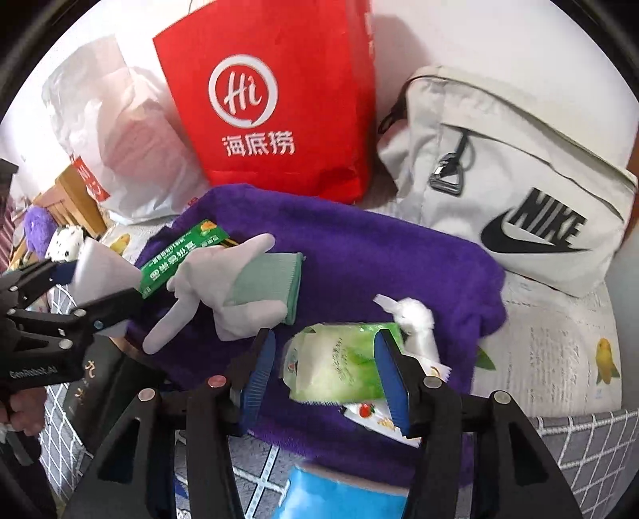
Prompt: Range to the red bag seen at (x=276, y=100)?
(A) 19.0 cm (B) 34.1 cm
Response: A

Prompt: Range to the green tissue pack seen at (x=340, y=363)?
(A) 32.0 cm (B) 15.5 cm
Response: B

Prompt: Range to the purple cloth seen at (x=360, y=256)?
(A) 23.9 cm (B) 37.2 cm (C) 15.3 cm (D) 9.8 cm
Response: A

